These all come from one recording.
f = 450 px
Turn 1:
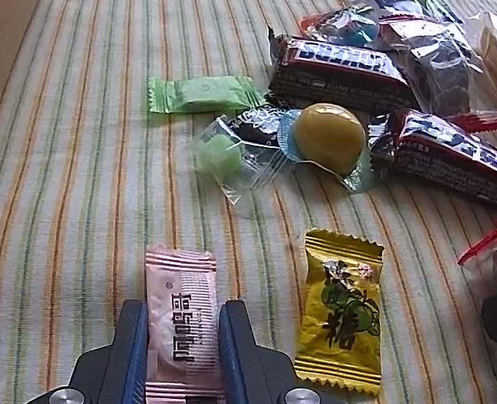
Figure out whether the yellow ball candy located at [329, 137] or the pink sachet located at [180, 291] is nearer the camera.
Looking at the pink sachet located at [180, 291] and the yellow ball candy located at [329, 137], the camera sits closer to the pink sachet.
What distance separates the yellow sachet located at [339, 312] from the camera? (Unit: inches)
Seen from the camera, the yellow sachet located at [339, 312] lies at a depth of 4.9 in.
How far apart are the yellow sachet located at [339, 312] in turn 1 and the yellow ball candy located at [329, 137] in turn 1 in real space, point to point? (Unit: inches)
The yellow sachet located at [339, 312] in turn 1 and the yellow ball candy located at [329, 137] in turn 1 sit about 2.6 in from each other.
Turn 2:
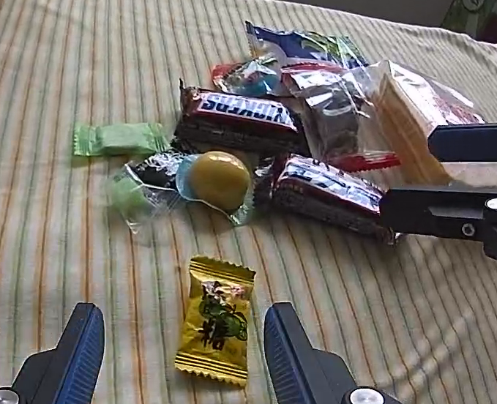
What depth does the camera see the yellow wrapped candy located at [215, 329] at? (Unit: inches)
The camera sees the yellow wrapped candy located at [215, 329] at a depth of 6.3 in.
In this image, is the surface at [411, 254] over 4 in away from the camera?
Yes.
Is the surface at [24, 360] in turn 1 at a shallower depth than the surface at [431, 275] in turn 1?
Yes.
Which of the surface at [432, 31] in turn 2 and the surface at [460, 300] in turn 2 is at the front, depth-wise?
Of the surface at [432, 31] in turn 2 and the surface at [460, 300] in turn 2, the one in front from the camera's view is the surface at [460, 300] in turn 2.
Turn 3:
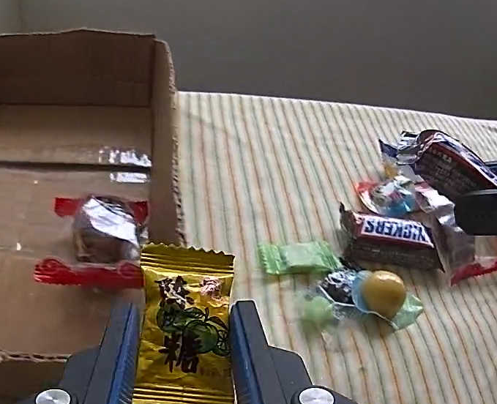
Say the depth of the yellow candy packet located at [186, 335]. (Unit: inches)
The range from the camera to the yellow candy packet located at [186, 335] is 4.5 in.
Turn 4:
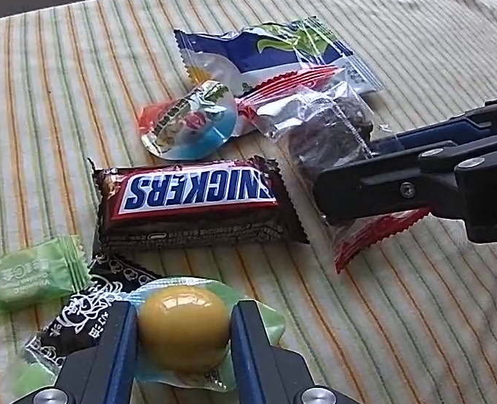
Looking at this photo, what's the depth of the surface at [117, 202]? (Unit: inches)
The z-distance from the camera to the surface at [117, 202] is 5.6 in.
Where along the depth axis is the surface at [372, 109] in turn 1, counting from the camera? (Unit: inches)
The surface at [372, 109] in turn 1 is at a depth of 7.8 in.
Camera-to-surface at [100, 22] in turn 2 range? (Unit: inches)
The z-distance from the camera to the surface at [100, 22] in turn 2 is 11.1 in.
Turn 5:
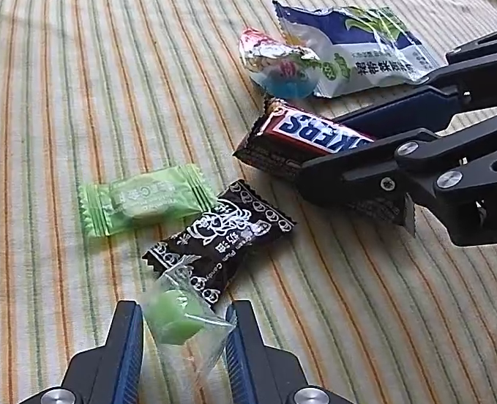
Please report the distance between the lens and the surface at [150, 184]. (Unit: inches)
The z-distance from the camera to the surface at [150, 184] is 6.3 in.
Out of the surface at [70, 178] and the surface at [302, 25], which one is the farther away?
Comparing the surface at [70, 178] with the surface at [302, 25], the object at greater depth is the surface at [302, 25].
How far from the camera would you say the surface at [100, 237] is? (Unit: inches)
The distance between the lens and the surface at [100, 237] is 5.8 in.
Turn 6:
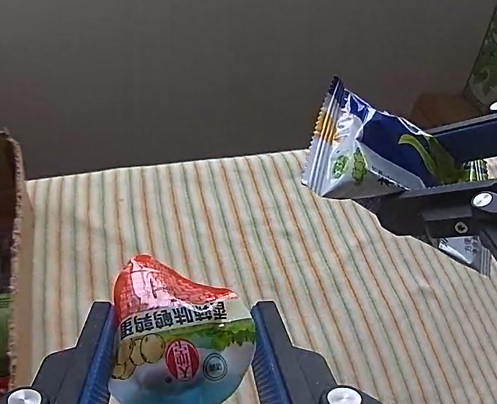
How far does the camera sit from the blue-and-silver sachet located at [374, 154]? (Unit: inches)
The depth of the blue-and-silver sachet located at [374, 154] is 6.8 in.
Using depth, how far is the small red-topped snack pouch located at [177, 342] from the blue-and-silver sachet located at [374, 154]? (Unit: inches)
The distance separating the small red-topped snack pouch located at [177, 342] and the blue-and-silver sachet located at [374, 154] is roughly 4.3 in.
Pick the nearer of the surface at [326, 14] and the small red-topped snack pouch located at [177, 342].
Of the surface at [326, 14] and the small red-topped snack pouch located at [177, 342], the camera is closer to the small red-topped snack pouch located at [177, 342].
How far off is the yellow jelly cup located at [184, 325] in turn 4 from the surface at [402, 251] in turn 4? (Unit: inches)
Measured in 3D, the distance from the surface at [402, 251] in turn 4 to the yellow jelly cup located at [184, 325] in turn 4 is 3.9 in.
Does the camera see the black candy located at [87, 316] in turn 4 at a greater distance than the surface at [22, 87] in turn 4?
No.
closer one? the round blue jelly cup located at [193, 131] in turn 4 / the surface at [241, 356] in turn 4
Between the round blue jelly cup located at [193, 131] in turn 4 and the surface at [241, 356] in turn 4, the lens is nearest to the surface at [241, 356] in turn 4.
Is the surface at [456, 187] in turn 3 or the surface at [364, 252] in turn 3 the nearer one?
Weighing the surface at [456, 187] in turn 3 against the surface at [364, 252] in turn 3 for camera distance, the nearer is the surface at [456, 187] in turn 3.
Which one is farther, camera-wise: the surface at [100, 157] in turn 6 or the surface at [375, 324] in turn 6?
For the surface at [100, 157] in turn 6 versus the surface at [375, 324] in turn 6, the deeper object is the surface at [100, 157] in turn 6.
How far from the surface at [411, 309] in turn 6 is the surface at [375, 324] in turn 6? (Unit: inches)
The distance from the surface at [375, 324] in turn 6 to the surface at [411, 309] in turn 6 is 1.1 in.
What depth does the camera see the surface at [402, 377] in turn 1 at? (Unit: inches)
From the look of it, the surface at [402, 377] in turn 1 is 4.8 in from the camera.
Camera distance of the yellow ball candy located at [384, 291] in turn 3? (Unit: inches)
The range from the camera to the yellow ball candy located at [384, 291] in turn 3 is 9.5 in.
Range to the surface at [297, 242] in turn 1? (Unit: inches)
Along the camera's viewing axis, the surface at [297, 242] in turn 1 is 5.7 in out.
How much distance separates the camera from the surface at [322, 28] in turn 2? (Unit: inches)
Relative to the camera, the surface at [322, 28] in turn 2 sits at a depth of 14.3 in.
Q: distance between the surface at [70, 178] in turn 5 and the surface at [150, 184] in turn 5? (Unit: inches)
Going straight from the surface at [70, 178] in turn 5 to the surface at [150, 184] in turn 5 covers 1.2 in.
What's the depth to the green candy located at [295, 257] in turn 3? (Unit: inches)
The image puts the green candy located at [295, 257] in turn 3 at a depth of 10.4 in.
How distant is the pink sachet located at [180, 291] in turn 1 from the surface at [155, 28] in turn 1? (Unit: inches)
Measured in 3D, the distance from the surface at [155, 28] in turn 1 to the pink sachet located at [180, 291] in turn 1 is 5.7 in.
